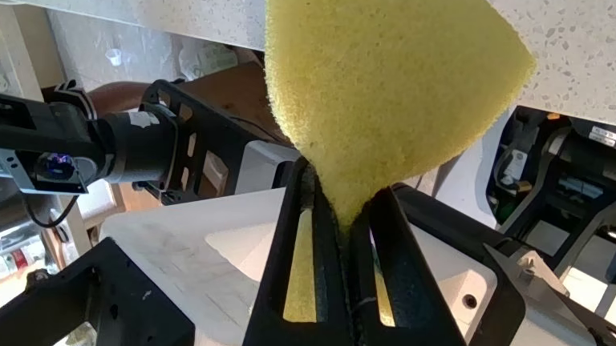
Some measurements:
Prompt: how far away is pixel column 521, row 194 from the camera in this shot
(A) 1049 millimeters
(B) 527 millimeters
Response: (A)

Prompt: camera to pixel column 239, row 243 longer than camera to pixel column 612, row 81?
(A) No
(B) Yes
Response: (B)

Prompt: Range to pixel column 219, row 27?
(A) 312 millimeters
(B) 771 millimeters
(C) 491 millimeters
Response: (C)

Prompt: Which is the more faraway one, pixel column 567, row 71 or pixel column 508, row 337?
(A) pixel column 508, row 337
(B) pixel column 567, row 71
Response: (A)

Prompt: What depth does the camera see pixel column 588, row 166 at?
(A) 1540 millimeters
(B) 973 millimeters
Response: (B)

